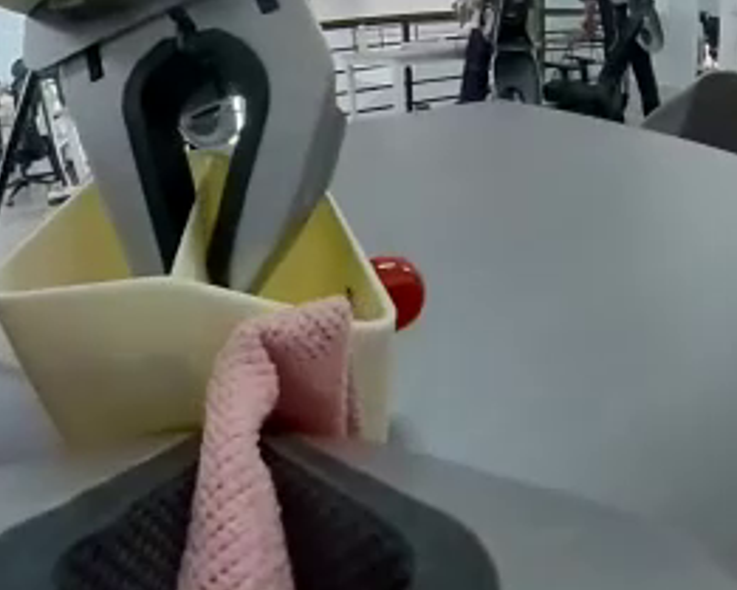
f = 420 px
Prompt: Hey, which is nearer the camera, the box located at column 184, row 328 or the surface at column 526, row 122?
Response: the box located at column 184, row 328

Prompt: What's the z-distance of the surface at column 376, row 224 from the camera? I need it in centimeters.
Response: 36.5cm

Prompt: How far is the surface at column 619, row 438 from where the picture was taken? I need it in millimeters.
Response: 177mm

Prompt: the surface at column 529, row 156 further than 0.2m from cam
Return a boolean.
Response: true

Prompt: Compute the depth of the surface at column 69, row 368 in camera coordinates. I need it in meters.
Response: 0.089m

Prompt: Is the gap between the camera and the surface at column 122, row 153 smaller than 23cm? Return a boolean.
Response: true

